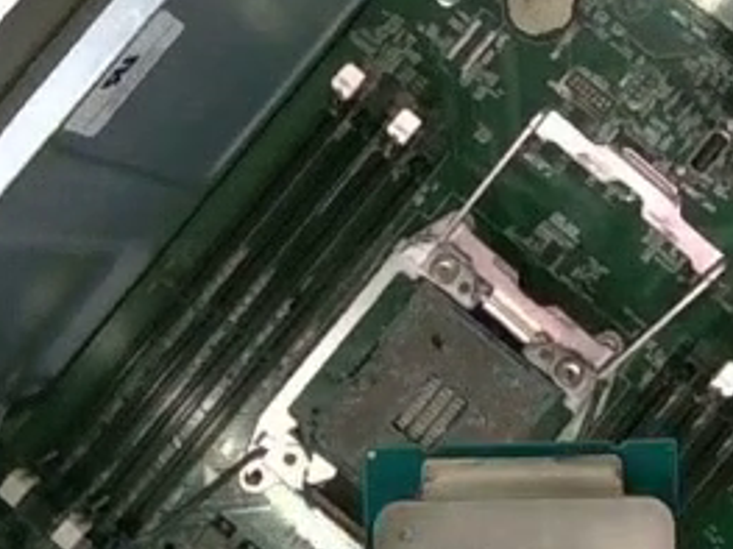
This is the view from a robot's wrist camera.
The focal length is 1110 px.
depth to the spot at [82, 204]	0.256 m
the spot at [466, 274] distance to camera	0.320 m
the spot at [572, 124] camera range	0.321 m
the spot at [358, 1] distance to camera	0.320 m
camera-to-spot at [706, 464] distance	0.312 m
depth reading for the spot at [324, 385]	0.327 m
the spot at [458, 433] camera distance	0.322 m
